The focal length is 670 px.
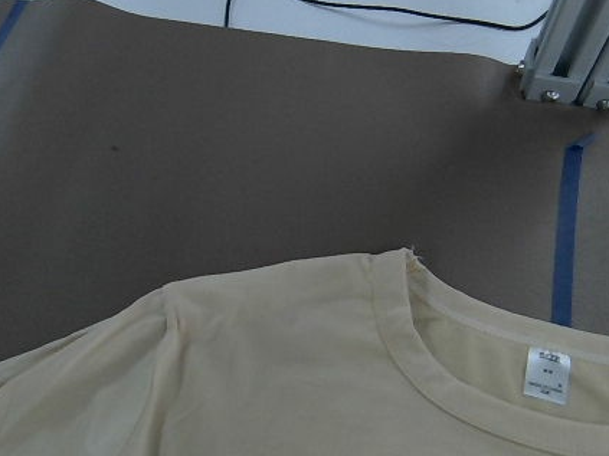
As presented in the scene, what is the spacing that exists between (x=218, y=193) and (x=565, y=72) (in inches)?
8.62

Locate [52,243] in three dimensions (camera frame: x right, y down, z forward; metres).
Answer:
(-0.151, 0.010, 0.390)

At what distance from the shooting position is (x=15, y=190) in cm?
40.9

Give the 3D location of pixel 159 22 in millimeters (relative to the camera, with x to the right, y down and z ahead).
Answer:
(-105, -150, 476)

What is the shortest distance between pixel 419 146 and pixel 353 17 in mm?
249

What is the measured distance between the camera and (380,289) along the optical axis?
14.33 inches

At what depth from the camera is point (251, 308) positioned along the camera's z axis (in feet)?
1.18

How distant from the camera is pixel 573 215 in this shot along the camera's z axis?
395 millimetres

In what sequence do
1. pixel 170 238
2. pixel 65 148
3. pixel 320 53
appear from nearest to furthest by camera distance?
pixel 170 238 → pixel 65 148 → pixel 320 53

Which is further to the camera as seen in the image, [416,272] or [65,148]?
[65,148]

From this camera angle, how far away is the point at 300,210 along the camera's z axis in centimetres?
39.9

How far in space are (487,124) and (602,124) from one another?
6.8 cm

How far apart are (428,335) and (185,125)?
0.20 meters

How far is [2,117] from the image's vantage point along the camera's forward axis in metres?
0.44

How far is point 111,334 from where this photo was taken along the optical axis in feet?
1.15

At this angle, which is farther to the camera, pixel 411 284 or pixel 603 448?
pixel 411 284

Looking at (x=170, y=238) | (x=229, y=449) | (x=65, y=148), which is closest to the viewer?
(x=229, y=449)

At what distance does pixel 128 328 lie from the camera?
0.35m

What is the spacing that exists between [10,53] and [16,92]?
38mm

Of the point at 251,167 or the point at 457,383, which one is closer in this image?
the point at 457,383

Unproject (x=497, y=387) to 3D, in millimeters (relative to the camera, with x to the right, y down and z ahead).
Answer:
(97, 81, 345)

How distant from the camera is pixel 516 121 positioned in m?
0.43

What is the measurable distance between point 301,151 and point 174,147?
8.2 cm
